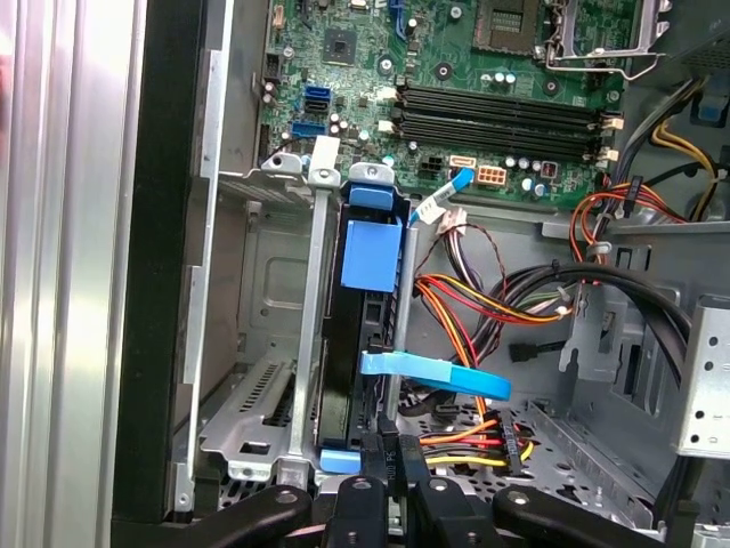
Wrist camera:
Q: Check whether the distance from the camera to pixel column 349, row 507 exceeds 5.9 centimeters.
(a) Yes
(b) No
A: (a) Yes
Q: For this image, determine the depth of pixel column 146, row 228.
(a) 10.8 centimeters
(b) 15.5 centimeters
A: (b) 15.5 centimeters
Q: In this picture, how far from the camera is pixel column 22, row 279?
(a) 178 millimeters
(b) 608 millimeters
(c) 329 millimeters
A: (c) 329 millimeters
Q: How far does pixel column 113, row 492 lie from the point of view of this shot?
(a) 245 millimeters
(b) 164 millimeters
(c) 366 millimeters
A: (b) 164 millimeters
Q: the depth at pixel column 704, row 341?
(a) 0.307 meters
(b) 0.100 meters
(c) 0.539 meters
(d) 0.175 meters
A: (d) 0.175 meters
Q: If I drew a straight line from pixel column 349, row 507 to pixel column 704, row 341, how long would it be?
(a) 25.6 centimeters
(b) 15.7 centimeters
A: (b) 15.7 centimeters
